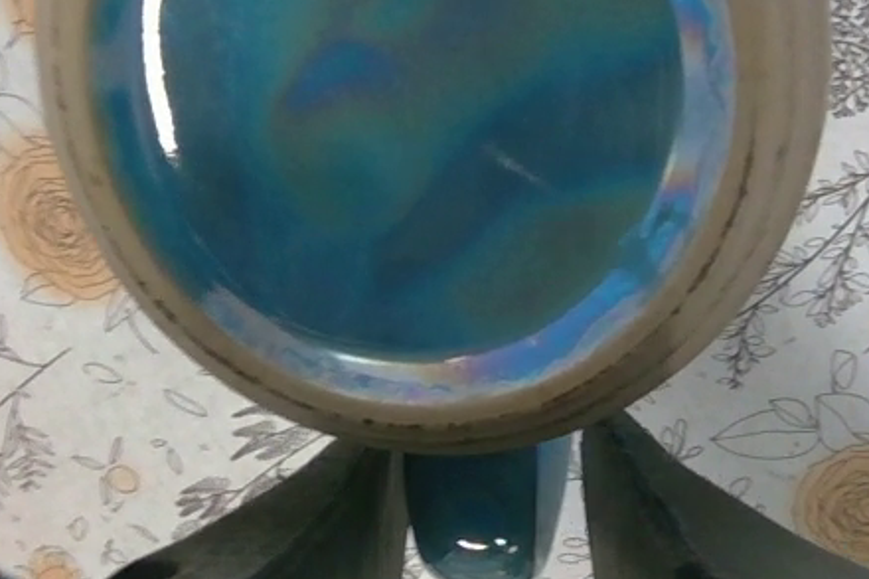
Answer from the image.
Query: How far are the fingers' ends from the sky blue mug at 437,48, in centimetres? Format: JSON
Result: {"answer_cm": 7.4}
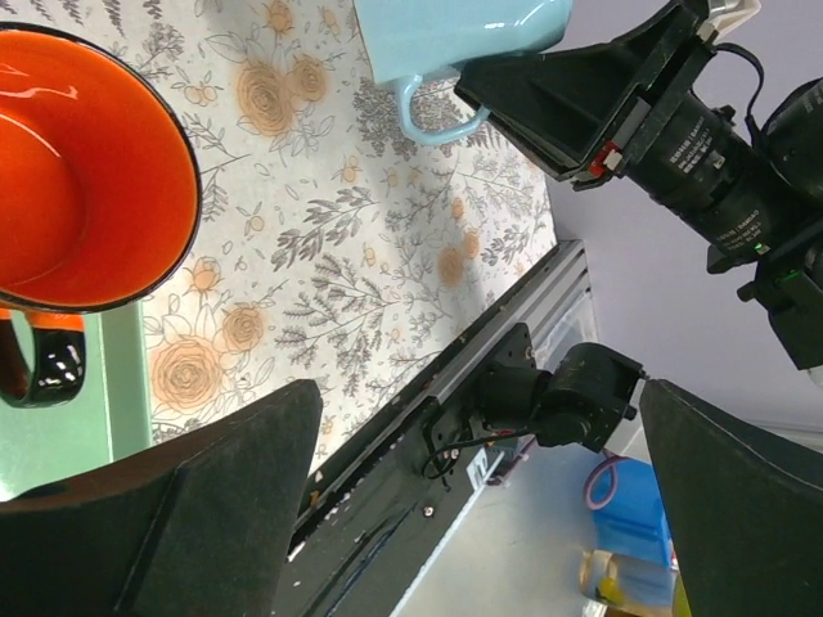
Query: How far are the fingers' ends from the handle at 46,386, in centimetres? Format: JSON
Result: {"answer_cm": 14.9}
